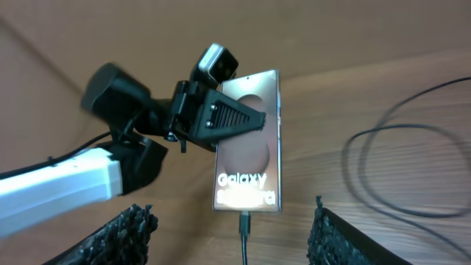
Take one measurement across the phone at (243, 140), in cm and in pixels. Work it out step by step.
True size ≈ 6.7 cm
Opposite edges: (223, 140), (280, 140)
Size in the image = 280 − 223 = 57 px
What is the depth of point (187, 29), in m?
0.643
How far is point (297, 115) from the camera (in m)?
0.605
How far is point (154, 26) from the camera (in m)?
0.652
